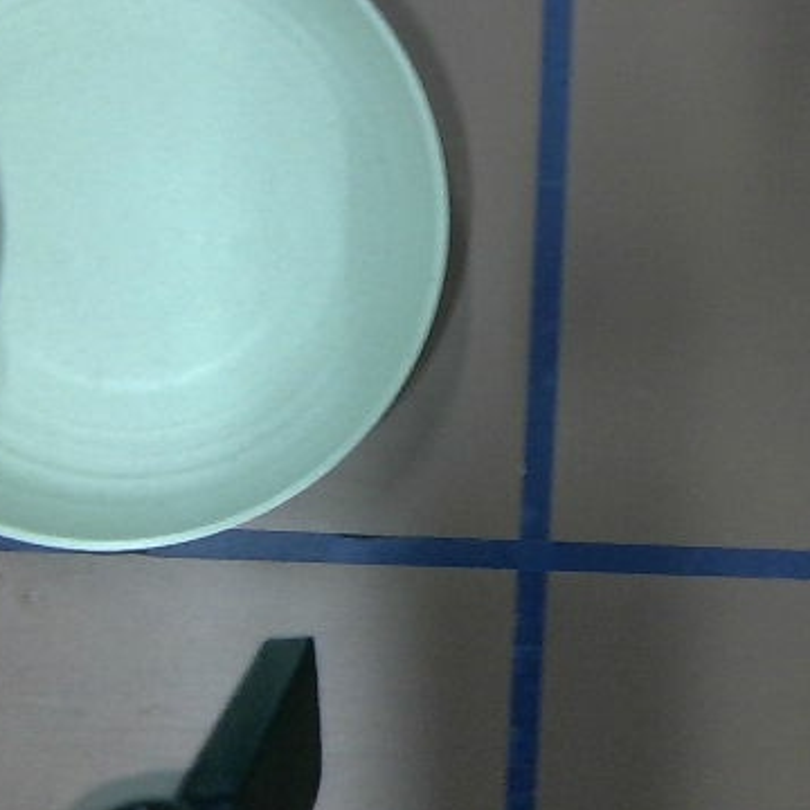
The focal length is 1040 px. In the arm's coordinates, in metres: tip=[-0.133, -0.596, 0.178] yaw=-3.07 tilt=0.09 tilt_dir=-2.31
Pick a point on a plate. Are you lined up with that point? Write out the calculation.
Plate: at (169, 122)
Where the gripper would land: (551, 434)
Offset right in the picture ≈ -0.119 m
Offset up in the picture ≈ 0.102 m
Picture right, in the arm's axes = (cos(yaw), sin(yaw)) = (cos(-3.07), sin(-3.07)) = (-0.997, -0.072)
Picture up, in the arm's axes = (-sin(yaw), cos(yaw)) = (0.072, -0.997)
Move = offset right × picture right + offset up × picture up = -0.119 × (-0.997, -0.072) + 0.102 × (0.072, -0.997) = (0.126, -0.093) m
Goal = tip + move = (-0.133, -0.596) + (0.126, -0.093) = (-0.007, -0.689) m
Length of the move = √(0.126² + (-0.093)²) = 0.157 m
Lined up (within 0.02 m)? 0.157 ≥ 0.02, so no
